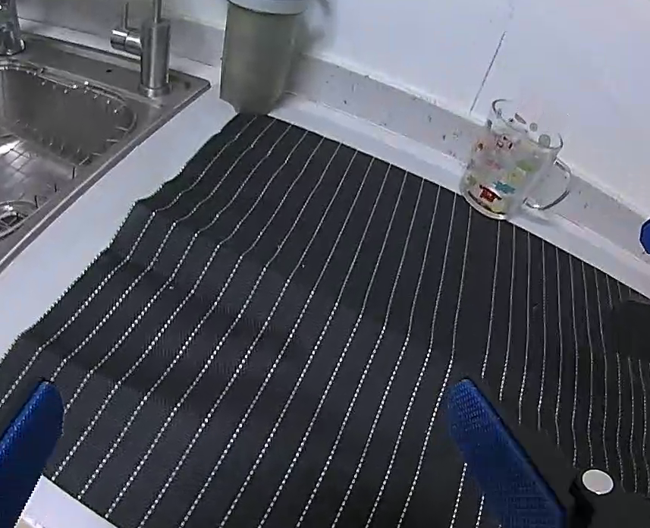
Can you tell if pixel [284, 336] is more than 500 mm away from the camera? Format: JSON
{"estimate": false}
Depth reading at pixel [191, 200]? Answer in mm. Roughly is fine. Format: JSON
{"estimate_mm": 397}
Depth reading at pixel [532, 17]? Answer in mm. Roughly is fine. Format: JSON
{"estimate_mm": 421}
